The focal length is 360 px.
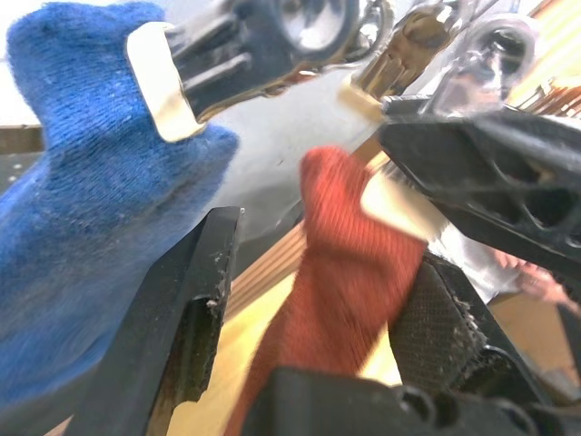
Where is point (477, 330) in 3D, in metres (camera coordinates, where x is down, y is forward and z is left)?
(0.020, 0.064, -0.034)

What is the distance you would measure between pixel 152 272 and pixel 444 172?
0.200 feet

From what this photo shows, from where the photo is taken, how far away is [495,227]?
0.071 m

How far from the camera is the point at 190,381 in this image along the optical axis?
6.9cm

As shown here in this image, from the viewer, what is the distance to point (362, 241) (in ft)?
0.248

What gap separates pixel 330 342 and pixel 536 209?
0.161 feet

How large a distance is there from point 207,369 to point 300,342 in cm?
2.3

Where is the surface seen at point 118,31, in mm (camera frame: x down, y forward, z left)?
(-39, 74, 35)

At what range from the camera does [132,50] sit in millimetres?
73

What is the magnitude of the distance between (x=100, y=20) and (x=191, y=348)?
0.222 ft

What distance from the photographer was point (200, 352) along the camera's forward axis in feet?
0.221

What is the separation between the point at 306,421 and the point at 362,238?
0.040 meters

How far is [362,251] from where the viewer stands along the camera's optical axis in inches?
2.97

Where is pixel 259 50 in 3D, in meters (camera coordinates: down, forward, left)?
(-0.030, 0.065, 0.005)

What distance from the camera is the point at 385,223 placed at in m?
0.076

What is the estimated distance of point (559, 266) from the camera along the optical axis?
0.068 metres

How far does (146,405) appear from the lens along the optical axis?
4.9 centimetres
